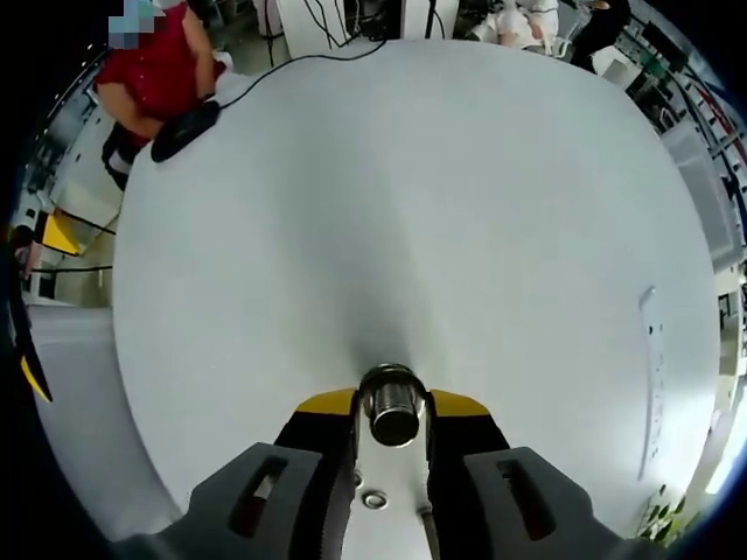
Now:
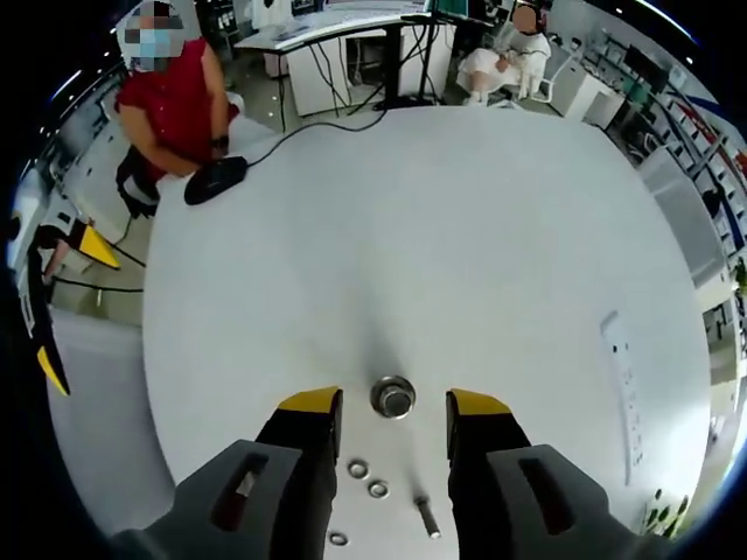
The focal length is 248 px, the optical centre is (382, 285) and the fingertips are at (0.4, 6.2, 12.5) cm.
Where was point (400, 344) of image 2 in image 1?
[403, 322]
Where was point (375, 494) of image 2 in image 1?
[371, 505]
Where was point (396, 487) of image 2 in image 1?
[396, 497]
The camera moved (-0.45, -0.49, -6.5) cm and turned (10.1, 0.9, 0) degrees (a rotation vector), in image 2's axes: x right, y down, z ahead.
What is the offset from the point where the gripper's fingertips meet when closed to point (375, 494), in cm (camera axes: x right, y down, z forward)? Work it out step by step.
Match in image 1: (371, 505)
Lens distortion: too large to triangulate
Estimated depth ≈ 16.5 cm
Right of the camera ≈ -0.6 cm
Down from the camera ≈ 18.9 cm
Offset = (right, down, depth) − fingertips = (-0.6, 18.9, 16.5) − (0.4, 6.2, 12.5) = (-1.0, 12.7, 4.0) cm
Would the fingertips close on that exact spot? no
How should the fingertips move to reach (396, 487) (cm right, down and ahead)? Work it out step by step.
Match in image 1: (396, 497)
Lens distortion: too large to triangulate
Estimated depth ≈ 16.9 cm
Right of the camera ≈ 1.3 cm
Down from the camera ≈ 18.3 cm
Offset = (right, down, depth) − fingertips = (1.3, 18.3, 16.9) − (0.4, 6.2, 12.5) = (0.9, 12.1, 4.4) cm
Would the fingertips close on that exact spot? no
